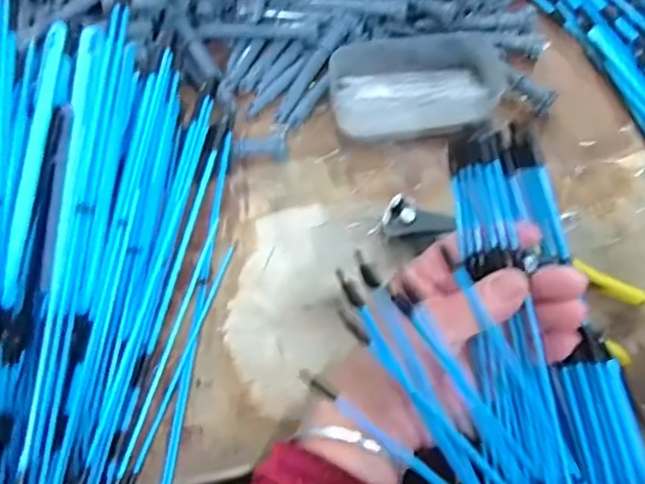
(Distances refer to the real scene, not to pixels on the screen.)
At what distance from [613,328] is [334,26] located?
279 millimetres

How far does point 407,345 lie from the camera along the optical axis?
0.910 feet

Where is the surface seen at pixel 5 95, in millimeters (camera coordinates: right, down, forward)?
(-186, -86, 352)

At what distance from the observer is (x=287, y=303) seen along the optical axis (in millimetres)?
367

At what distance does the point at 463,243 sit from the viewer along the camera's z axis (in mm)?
302

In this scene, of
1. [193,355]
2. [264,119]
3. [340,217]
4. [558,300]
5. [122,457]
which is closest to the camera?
[558,300]

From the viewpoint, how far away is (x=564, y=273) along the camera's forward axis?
0.278m

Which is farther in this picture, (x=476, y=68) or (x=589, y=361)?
(x=476, y=68)

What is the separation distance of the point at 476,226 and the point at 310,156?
6.16 inches

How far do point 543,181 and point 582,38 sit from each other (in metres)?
0.246

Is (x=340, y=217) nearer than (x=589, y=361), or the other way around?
(x=589, y=361)

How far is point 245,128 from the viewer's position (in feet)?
1.424

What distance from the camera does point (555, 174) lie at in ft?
1.373

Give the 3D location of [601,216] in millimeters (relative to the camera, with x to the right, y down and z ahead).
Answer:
(189, -18, 406)

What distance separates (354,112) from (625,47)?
0.211m

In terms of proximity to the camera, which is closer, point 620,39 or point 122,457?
point 122,457

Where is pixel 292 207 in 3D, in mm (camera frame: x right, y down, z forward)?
(-20, -23, 401)

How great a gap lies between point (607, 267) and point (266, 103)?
26.0 centimetres

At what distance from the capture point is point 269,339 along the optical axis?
0.355 meters

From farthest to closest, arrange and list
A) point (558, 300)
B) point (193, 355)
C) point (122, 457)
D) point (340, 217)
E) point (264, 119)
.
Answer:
point (264, 119) → point (340, 217) → point (193, 355) → point (122, 457) → point (558, 300)

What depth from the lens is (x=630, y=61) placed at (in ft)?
1.448

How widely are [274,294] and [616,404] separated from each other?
196mm

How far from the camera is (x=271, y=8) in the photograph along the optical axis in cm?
45.3
